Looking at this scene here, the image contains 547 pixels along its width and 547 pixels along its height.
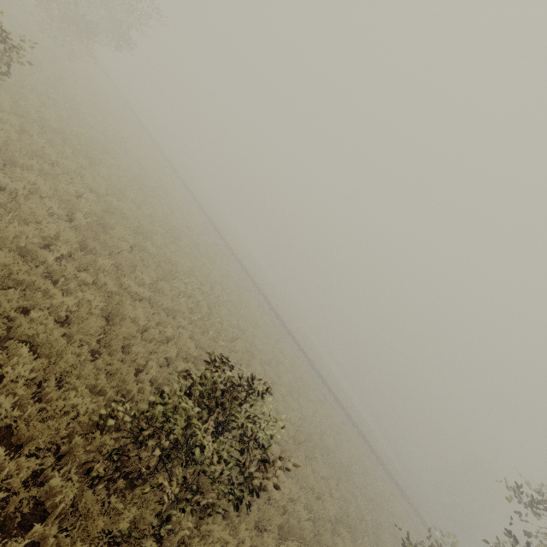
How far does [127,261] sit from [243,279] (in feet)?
61.8

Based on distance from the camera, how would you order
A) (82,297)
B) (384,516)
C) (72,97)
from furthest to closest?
(384,516), (72,97), (82,297)

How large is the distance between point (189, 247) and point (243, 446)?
50.2 feet

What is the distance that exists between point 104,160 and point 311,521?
64.1 ft

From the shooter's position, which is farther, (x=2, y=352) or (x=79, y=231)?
(x=79, y=231)

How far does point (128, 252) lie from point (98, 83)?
1009 inches

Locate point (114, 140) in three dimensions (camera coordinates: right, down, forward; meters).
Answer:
(-10.87, -9.11, 18.75)

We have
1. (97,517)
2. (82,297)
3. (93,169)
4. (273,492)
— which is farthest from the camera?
(93,169)

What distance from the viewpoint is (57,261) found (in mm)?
7562

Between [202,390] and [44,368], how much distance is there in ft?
10.6

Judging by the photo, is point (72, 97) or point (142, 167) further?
point (142, 167)

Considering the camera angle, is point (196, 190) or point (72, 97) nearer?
point (72, 97)

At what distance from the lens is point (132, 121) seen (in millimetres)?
30156

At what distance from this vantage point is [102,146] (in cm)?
1551

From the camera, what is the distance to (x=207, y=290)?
1560 centimetres

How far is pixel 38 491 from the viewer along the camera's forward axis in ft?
13.7

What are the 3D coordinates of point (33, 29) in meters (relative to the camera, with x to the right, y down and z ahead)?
(-16.35, -16.64, 18.66)

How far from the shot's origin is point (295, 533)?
8.59m

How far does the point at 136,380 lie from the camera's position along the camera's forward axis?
7129mm

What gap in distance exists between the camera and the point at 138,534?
4617mm

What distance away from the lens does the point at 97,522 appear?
3.97 m
